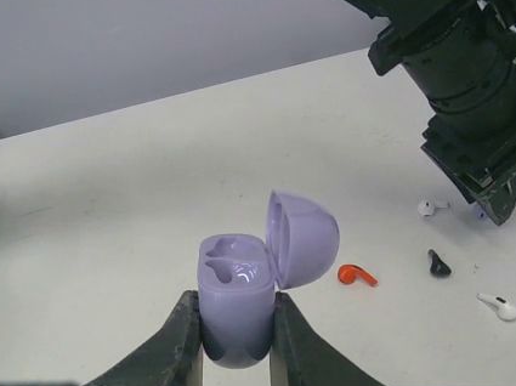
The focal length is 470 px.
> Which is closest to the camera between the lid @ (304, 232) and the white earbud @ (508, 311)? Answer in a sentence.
Between the lid @ (304, 232) and the white earbud @ (508, 311), the one that comes first in depth is the lid.
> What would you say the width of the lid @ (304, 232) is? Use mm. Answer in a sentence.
The lid @ (304, 232) is roughly 19 millimeters across.
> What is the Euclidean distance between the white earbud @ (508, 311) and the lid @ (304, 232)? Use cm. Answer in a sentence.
The distance separating the white earbud @ (508, 311) and the lid @ (304, 232) is roughly 29.9 centimeters.
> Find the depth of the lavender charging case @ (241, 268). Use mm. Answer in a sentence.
The lavender charging case @ (241, 268) is at a depth of 125 millimeters.
